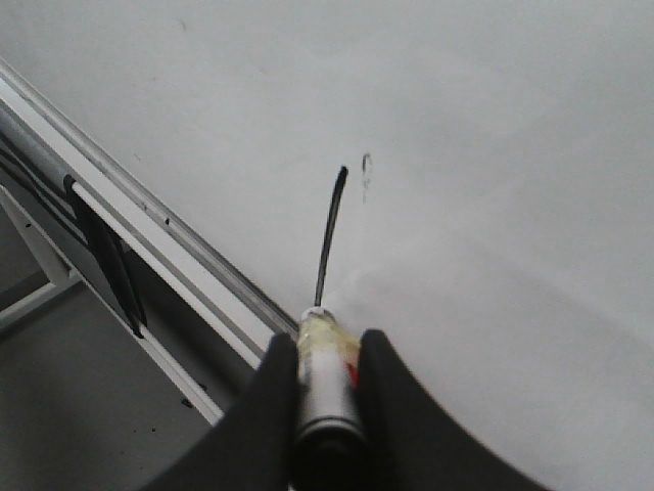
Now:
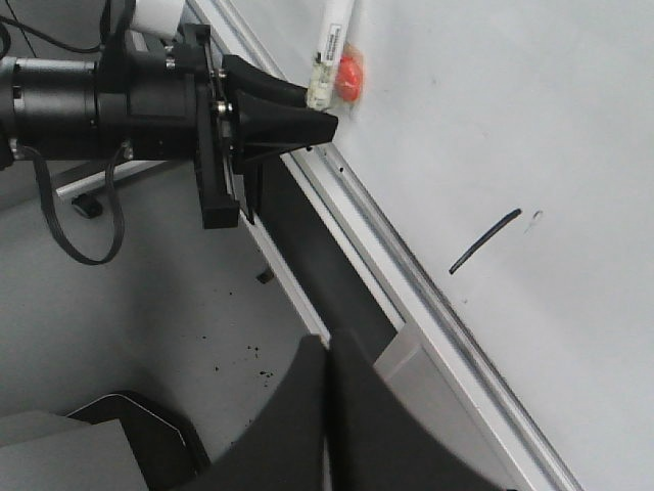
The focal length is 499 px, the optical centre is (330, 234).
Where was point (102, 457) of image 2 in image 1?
out of view
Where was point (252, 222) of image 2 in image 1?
[140, 335]
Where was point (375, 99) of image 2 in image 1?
[150, 99]
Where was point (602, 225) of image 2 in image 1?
[450, 128]
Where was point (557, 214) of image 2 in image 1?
[389, 145]
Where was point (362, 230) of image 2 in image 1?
[220, 294]
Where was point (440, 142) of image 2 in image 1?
[229, 117]
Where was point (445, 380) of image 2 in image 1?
hidden
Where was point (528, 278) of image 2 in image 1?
[398, 273]
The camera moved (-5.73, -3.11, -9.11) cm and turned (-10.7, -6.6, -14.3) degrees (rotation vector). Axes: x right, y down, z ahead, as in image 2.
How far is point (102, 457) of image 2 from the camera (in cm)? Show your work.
Same point in image 1: out of view, so can't triangulate
Depth by eye ≈ 73.6 cm
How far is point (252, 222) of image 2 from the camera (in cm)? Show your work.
Same point in image 1: (140, 335)
Lens distortion: small
Corrected for the turn = (140, 335) rotated by (10.7, 6.6, 14.3) degrees = (198, 199)
Disparity in x = 198 − 252 = -54 px
Pixels from centre = 198 − 330 = -132 px
Depth = (focal length × move right − pixels from centre × move ahead) / disparity = (499 × (-5.73) − (-132) × (-9.11)) / (-54) = (-2859.27 − 1202.52) / (-54) = -4061.79 / (-54) = 75.2 cm
